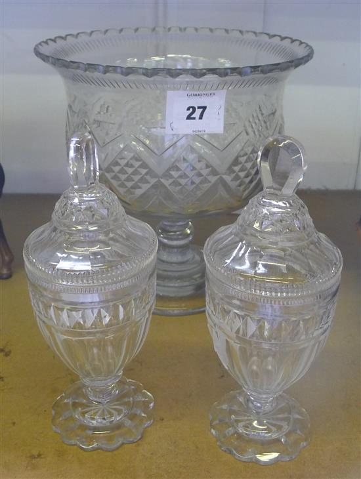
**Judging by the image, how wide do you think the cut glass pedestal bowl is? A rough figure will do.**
25 centimeters

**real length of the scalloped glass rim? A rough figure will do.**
22 centimeters

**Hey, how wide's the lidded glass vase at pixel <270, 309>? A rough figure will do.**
9 centimeters

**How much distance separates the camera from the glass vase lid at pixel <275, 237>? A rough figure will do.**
56 centimeters

